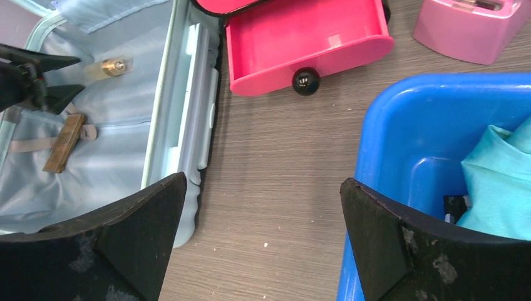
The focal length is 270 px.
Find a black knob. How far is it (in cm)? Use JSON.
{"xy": [307, 78], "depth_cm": 27.9}
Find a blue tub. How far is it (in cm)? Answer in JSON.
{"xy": [430, 115], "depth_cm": 22.2}
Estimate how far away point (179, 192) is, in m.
0.143
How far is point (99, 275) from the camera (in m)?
0.075
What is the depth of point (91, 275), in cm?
7.1
